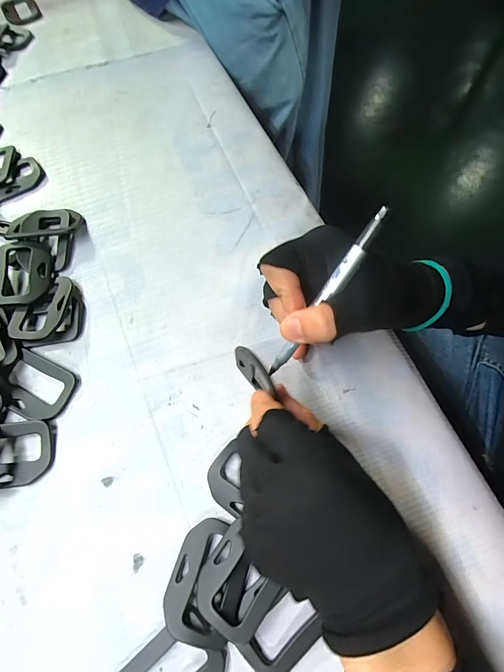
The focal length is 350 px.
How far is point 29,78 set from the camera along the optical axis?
15.93 inches

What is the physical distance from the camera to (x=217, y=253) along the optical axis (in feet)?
0.995

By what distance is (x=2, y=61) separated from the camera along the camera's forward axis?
416 millimetres

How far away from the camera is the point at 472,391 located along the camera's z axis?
1.328 ft

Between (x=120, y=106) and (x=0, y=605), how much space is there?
0.437m

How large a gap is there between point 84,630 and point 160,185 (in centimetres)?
33.8

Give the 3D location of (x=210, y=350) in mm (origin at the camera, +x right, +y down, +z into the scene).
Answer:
(-31, 11, 266)

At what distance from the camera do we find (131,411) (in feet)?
0.825

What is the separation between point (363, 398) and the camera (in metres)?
0.252

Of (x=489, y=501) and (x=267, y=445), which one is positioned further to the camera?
(x=489, y=501)

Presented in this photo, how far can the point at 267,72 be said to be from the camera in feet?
1.449

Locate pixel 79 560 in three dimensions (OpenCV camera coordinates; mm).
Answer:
(-106, 138, 216)

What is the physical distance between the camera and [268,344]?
270 millimetres

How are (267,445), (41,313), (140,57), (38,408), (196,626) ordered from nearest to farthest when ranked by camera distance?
(267,445) → (196,626) → (38,408) → (41,313) → (140,57)

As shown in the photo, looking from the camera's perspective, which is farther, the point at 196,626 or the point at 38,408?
the point at 38,408

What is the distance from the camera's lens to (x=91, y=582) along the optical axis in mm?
211

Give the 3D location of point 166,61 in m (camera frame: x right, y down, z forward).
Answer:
(-0.099, -0.317, 0.411)

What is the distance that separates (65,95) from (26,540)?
1.427ft

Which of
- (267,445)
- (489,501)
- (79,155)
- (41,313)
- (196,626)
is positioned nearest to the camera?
(267,445)

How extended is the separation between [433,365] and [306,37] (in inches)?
16.44

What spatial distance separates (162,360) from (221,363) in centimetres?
4.5

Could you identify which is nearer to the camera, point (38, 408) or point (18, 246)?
point (38, 408)

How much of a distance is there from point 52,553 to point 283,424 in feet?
0.565
